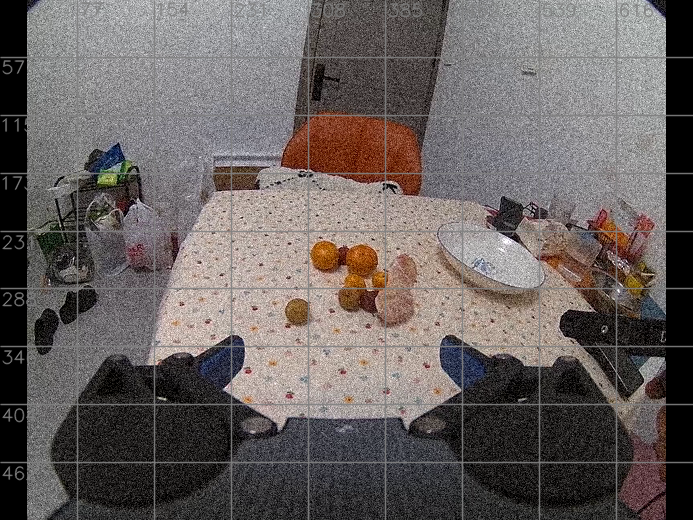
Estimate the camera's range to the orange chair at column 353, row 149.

About 38.9 inches.

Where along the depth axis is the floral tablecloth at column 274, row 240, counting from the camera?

About 18.2 inches.

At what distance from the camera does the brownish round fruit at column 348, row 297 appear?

About 13.4 inches.

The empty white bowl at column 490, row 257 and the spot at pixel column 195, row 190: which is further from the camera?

The spot at pixel column 195, row 190.

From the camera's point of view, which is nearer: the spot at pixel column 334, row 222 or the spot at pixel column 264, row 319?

The spot at pixel column 264, row 319.

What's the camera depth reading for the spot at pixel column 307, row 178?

About 35.8 inches.

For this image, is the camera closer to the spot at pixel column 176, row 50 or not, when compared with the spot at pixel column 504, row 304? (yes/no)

No.

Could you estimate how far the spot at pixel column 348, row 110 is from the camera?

About 66.2 inches.

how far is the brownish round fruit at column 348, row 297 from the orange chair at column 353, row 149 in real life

About 31.0 inches.

